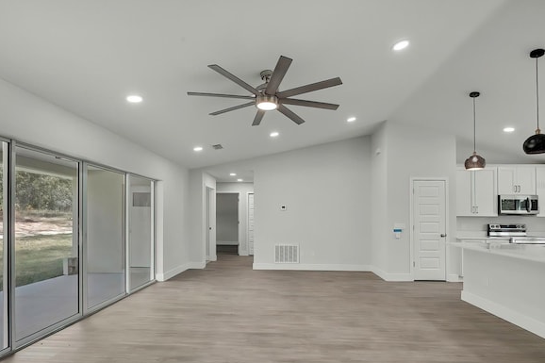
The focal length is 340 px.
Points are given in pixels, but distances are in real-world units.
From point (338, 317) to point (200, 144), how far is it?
12.5ft

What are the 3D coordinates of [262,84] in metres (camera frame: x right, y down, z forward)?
(-0.11, -1.05, 3.67)

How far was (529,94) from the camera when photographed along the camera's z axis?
198 inches

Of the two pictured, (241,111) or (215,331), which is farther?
(241,111)

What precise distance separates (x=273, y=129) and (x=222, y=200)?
7.90 m

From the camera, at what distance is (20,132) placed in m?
3.23

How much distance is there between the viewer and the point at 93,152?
14.7ft

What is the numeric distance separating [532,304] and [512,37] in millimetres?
3045

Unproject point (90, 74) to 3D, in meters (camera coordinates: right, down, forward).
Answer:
(-1.66, -0.97, 3.08)

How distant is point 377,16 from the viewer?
2.96 metres

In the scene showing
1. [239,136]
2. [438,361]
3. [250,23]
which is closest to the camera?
[250,23]

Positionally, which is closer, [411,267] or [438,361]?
[438,361]

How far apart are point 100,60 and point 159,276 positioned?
4.91 m

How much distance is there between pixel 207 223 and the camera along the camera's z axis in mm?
9612

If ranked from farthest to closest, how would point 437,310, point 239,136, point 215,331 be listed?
point 239,136, point 437,310, point 215,331

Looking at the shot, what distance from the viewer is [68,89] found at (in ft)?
10.9

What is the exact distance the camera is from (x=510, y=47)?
3890 mm

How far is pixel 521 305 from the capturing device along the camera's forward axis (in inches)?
164

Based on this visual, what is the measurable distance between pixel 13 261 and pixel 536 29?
18.7 ft

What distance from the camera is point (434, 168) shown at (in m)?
6.94

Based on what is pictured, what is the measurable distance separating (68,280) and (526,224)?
364 inches

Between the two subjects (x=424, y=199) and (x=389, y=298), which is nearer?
(x=389, y=298)

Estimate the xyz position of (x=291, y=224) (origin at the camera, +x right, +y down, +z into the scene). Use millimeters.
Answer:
(466, 1051, 8208)
